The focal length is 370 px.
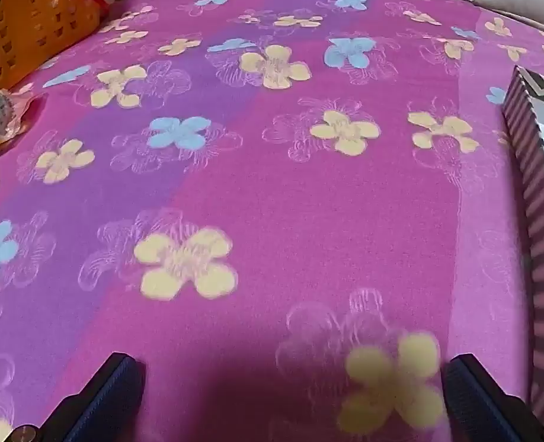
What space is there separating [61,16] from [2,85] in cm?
9.9

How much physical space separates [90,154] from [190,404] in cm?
15.1

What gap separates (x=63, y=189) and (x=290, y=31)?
0.786 ft

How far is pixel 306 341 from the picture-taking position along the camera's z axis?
0.116 meters

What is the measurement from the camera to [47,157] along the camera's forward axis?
0.193 m

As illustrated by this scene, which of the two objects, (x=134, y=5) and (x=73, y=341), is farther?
(x=134, y=5)

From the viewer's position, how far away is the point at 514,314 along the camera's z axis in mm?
116

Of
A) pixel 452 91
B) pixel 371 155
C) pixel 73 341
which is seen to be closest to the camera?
pixel 73 341

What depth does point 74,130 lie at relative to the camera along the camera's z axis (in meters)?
0.208

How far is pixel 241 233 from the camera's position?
0.486 feet

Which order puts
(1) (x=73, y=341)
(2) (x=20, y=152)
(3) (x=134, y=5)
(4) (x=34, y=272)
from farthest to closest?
1. (3) (x=134, y=5)
2. (2) (x=20, y=152)
3. (4) (x=34, y=272)
4. (1) (x=73, y=341)

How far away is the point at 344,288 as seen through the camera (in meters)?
0.129

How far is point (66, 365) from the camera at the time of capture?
0.363ft

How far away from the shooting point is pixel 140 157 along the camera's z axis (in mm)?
184

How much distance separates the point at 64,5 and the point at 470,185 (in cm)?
41.6

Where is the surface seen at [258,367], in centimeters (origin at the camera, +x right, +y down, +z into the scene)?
(-0.5, 4.7, 11.1)

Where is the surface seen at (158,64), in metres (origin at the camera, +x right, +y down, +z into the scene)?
(-0.081, -0.111, 0.233)

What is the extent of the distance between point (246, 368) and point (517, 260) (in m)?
0.121

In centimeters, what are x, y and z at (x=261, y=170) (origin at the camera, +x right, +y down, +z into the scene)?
(-0.5, -2.4, 17.3)

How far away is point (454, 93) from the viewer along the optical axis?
0.740ft

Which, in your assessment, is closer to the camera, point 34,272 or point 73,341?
point 73,341

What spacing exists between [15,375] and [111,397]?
59 mm

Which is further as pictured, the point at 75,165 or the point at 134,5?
the point at 134,5
